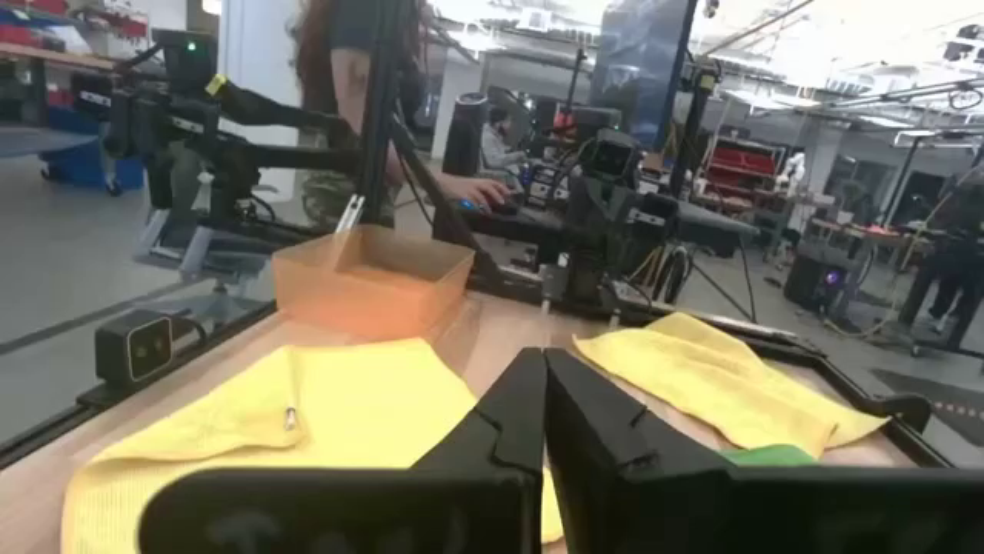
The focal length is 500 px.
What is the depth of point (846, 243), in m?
4.383
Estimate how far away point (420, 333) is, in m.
0.578
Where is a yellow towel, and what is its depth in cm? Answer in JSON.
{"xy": [380, 400], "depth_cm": 43.9}
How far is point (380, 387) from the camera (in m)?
0.460
